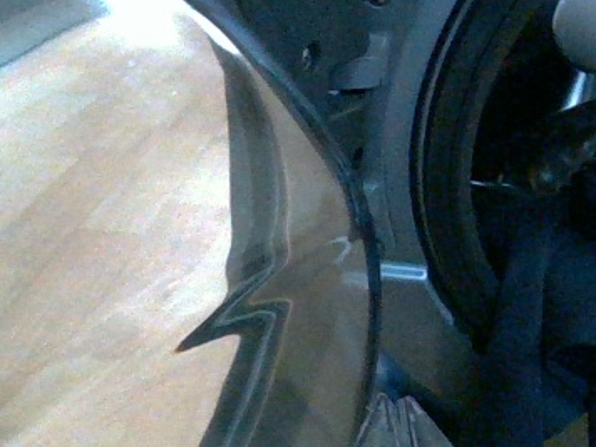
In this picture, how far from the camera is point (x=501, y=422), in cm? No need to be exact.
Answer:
Looks like 39 centimeters.
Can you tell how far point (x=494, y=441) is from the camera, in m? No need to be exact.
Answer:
The depth is 0.39 meters.
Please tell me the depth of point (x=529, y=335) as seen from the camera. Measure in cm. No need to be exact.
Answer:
40 centimeters.
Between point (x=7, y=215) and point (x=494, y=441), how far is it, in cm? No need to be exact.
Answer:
Approximately 32 centimeters.
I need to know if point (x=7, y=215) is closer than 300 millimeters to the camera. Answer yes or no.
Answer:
yes
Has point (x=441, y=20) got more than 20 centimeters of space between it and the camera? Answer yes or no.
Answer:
yes
